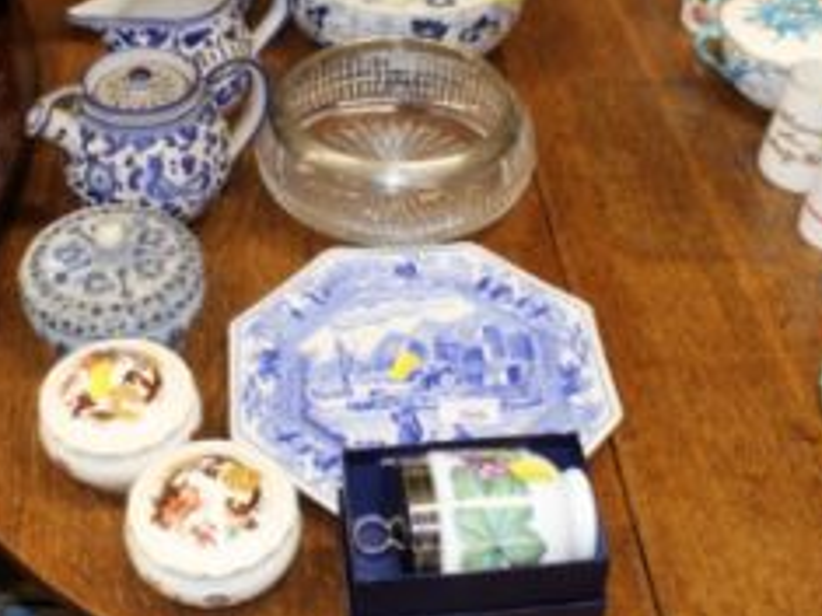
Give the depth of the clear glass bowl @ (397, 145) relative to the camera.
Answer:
145 cm.
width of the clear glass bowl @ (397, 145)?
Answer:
20 cm.
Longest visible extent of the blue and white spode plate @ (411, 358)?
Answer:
24 cm.
